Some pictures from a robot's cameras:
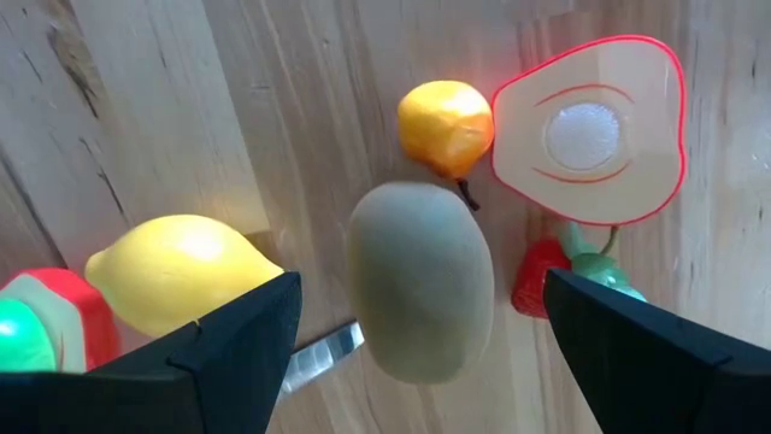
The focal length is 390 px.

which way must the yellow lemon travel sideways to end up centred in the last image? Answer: right
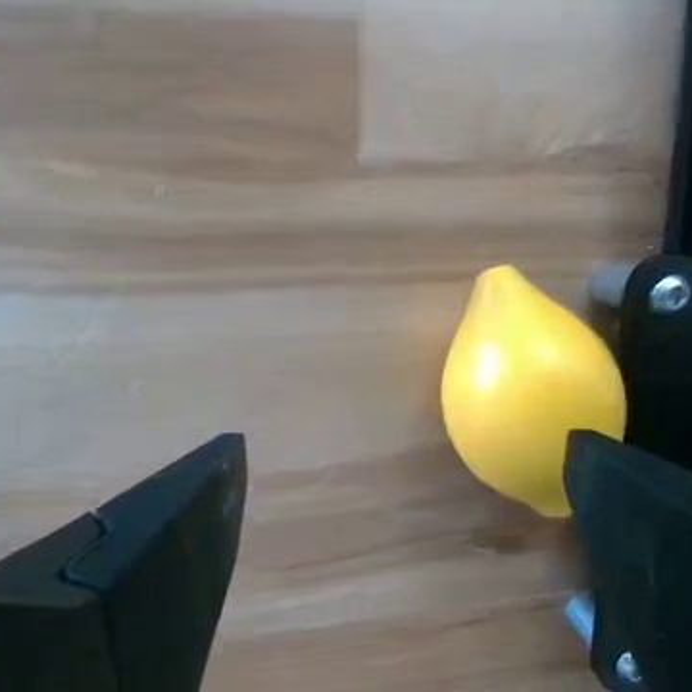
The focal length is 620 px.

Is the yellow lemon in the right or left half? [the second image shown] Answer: right
